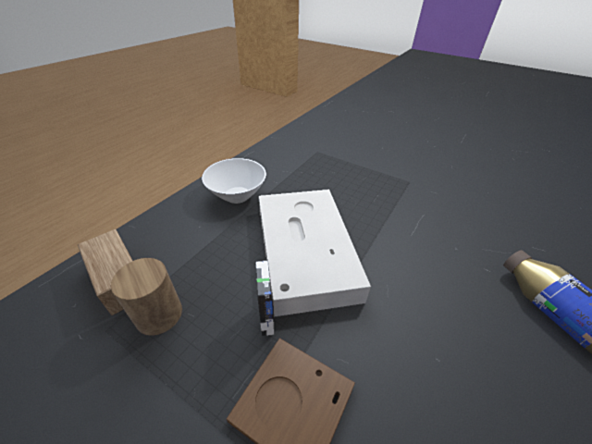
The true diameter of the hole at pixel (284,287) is 12 mm.
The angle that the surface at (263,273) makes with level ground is 0°.
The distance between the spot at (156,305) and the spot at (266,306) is 114 mm.
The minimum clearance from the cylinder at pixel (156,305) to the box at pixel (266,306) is 93 mm.
